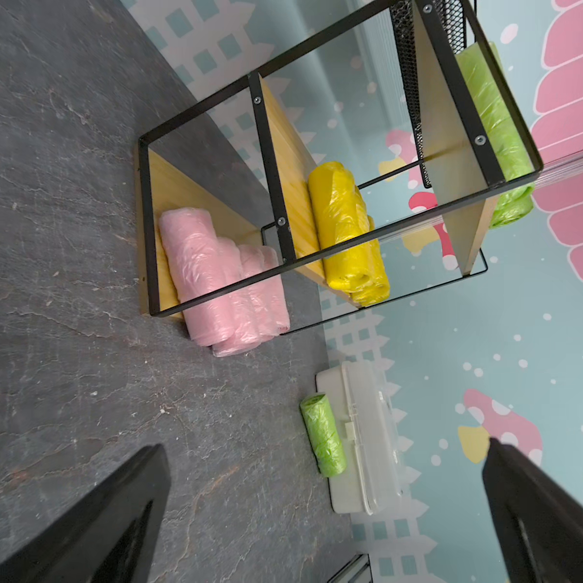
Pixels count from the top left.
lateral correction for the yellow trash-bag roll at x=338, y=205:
right
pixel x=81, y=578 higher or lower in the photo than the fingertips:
lower
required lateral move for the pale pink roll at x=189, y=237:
left
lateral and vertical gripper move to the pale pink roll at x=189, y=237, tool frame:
14.5 cm left, then 3.2 cm down
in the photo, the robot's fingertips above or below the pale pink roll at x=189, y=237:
below
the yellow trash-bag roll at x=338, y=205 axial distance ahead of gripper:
29.1 cm
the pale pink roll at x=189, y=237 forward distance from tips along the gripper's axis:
27.8 cm
